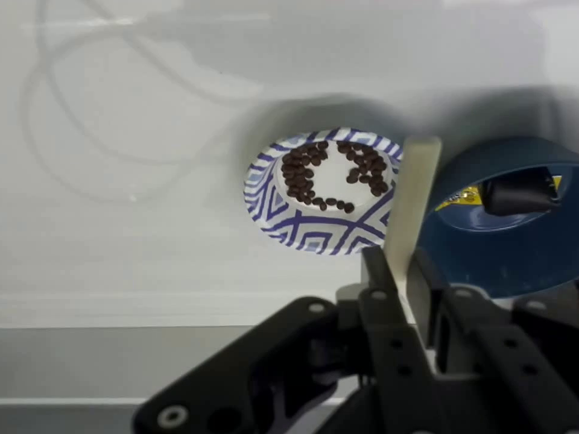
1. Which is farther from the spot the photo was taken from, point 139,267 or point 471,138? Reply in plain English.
Point 139,267.
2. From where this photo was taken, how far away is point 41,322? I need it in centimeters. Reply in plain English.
Point 41,322 sits about 63.8 cm away.
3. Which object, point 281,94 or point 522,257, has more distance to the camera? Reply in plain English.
I'd go with point 522,257.
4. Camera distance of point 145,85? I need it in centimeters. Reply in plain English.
Maybe 33.3 cm.
